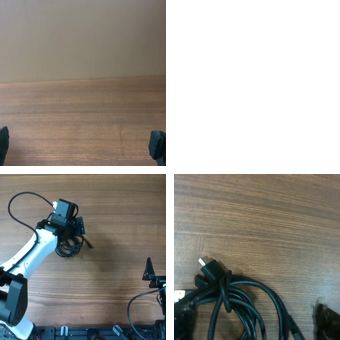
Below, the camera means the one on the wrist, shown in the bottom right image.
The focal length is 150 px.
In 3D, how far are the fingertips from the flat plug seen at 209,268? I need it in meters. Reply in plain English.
The gap between the jaw tips and the flat plug seen at 209,268 is about 0.098 m.
